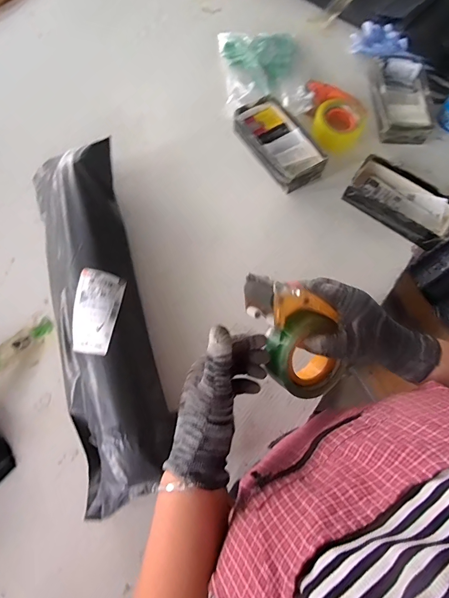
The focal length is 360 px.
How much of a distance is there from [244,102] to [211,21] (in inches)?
12.66

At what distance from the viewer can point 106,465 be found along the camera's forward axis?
51.5cm

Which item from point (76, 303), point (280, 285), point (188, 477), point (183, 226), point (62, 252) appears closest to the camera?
point (188, 477)

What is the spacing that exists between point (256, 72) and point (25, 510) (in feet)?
3.357

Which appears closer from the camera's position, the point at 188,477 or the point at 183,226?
the point at 188,477

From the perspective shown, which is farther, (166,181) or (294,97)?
(294,97)

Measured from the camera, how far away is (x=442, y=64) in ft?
3.171

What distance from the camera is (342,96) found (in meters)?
0.846

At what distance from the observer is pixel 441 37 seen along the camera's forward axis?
1.071m

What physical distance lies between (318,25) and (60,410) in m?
1.199

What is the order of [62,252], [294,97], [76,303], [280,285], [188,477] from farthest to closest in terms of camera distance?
[294,97] → [62,252] → [76,303] → [280,285] → [188,477]

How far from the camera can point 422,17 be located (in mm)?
1074

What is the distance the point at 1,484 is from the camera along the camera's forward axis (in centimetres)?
56.1

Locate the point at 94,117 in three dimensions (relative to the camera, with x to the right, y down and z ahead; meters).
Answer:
(-0.308, -0.429, 0.854)

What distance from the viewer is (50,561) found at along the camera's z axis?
1.748 feet

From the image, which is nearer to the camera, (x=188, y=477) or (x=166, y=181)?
(x=188, y=477)

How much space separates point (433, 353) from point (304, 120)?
685 mm

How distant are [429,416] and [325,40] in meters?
1.079

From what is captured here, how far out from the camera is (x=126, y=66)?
0.942 meters

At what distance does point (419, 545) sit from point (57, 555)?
1.747 ft

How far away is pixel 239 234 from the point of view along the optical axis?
2.485 ft

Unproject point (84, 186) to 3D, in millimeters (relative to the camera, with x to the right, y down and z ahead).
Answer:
(-254, -205, 656)

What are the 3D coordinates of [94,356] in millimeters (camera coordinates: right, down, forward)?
(-199, 89, 554)
